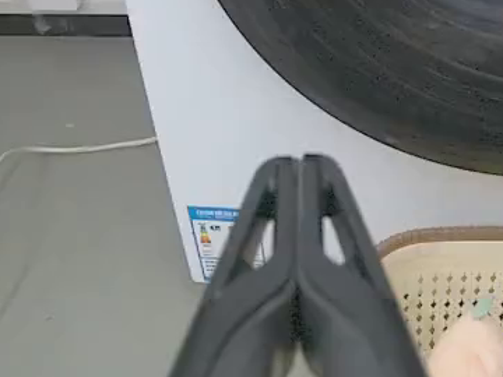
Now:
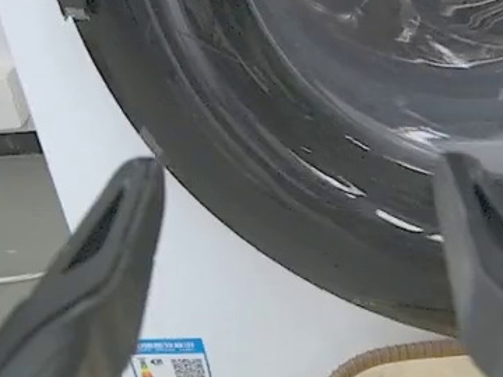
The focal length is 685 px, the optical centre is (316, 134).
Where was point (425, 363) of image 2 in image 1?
[458, 245]
